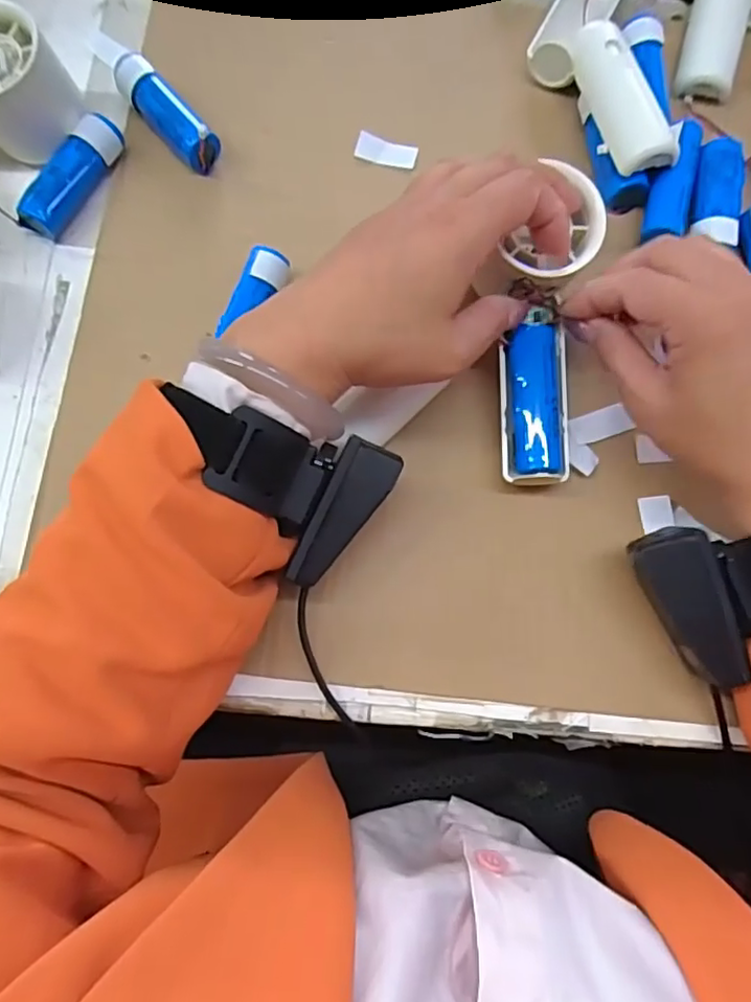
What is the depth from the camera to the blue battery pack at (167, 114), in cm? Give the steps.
Opposite edges: (117, 62), (214, 165)
Real span parallel to the image plane ≈ 8.1 cm
Span in the image = √((214 - 117)² + (165 - 62)²) = 141 px
Focal length ≈ 630 px
Distance = focal length · real span / span in the image = 630 · 8.1 / 141 = 36.2 cm
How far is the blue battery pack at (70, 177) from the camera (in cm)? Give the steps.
Opposite edges: (110, 121), (29, 230)
Real span parallel to the image plane ≈ 7.5 cm
Span in the image = √((110 - 29)² + (230 - 121)²) = 136 px
Distance = focal length · real span / span in the image = 630 · 7.5 / 136 = 34.7 cm
